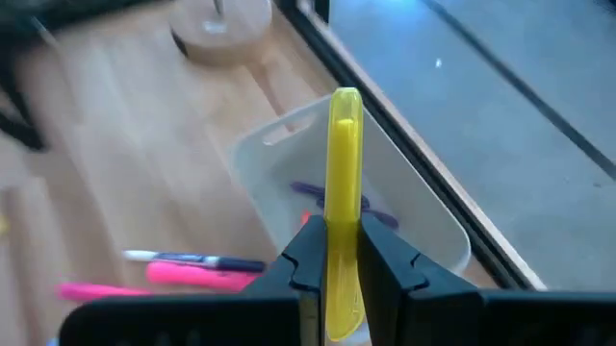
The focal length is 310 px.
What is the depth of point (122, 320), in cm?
3.6
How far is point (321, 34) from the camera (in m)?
0.442
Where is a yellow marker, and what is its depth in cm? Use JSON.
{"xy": [341, 191], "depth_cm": 8.5}
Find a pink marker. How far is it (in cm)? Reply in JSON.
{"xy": [73, 291], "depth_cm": 28.6}
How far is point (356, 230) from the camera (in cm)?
9.3
